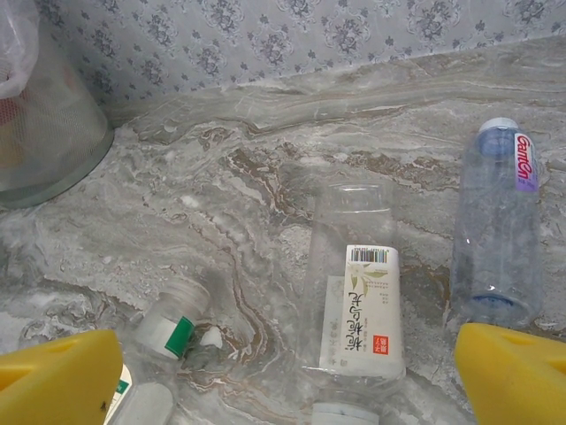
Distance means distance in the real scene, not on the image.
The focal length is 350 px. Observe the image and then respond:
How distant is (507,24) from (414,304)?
1.355 feet

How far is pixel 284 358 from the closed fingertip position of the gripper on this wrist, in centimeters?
19.3

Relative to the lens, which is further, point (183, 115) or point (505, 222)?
point (183, 115)

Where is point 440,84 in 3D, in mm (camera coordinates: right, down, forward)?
(195, -159, 426)

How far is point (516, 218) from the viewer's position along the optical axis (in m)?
0.24

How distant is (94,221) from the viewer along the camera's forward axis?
445mm

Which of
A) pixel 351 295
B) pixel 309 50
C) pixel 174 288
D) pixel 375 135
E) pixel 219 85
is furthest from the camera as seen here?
pixel 219 85

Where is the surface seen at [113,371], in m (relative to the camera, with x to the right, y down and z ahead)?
(-0.046, 0.042, 0.091)

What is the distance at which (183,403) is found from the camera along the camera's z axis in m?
0.27

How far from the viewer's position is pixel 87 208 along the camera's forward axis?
1.536 ft

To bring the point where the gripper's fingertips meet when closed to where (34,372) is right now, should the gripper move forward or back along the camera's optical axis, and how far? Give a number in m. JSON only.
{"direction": "back", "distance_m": 0.025}

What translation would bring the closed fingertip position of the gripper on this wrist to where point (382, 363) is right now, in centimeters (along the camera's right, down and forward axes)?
(5.8, 5.5, 11.4)

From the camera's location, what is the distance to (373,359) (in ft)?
0.69

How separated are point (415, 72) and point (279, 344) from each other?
1.269ft

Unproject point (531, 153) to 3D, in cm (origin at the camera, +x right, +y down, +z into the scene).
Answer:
(19.4, -4.6, 26.8)

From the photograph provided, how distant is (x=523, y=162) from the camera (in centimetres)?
25.9

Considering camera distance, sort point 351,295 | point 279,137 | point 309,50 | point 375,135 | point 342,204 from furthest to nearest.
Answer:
1. point 309,50
2. point 279,137
3. point 375,135
4. point 342,204
5. point 351,295

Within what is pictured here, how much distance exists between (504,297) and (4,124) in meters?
0.54

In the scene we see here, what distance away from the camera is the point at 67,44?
600 mm

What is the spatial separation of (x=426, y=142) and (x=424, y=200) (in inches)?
3.17

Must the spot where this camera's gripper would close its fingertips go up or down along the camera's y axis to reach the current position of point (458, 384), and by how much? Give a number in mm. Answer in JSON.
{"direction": "down", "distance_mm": 79}

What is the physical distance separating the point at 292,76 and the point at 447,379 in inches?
17.94

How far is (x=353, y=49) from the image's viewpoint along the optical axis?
1.682 ft

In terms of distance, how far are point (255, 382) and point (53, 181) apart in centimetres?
42.2

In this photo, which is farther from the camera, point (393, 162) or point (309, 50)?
point (309, 50)

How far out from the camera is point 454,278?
241mm

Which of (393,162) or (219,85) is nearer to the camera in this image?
(393,162)
